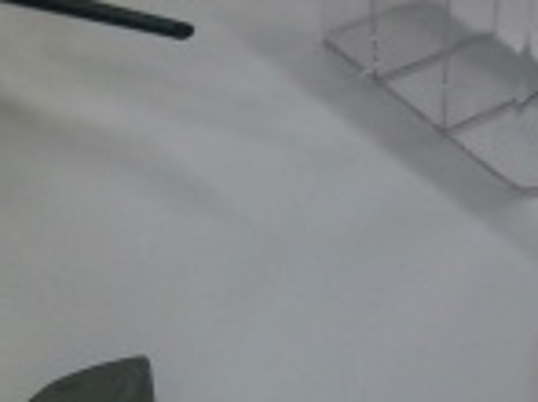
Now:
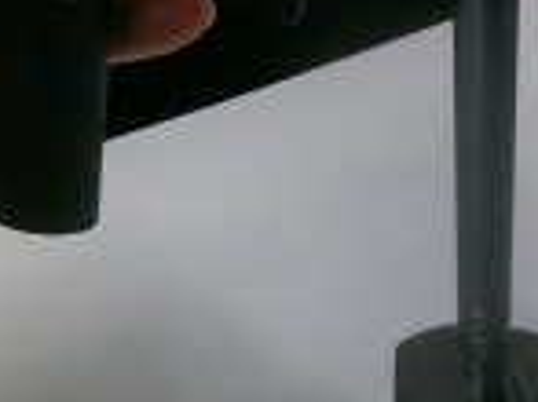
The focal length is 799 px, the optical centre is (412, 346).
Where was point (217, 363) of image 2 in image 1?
out of view
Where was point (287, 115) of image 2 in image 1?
out of view
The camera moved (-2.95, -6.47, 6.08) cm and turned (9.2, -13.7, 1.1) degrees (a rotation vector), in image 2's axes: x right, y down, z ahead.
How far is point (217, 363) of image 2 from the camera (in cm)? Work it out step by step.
In image 1: out of view, so can't triangulate
Estimated depth ≈ 30.0 cm
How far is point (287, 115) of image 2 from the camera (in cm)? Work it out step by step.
In image 1: out of view, so can't triangulate
Estimated depth ≈ 48.4 cm
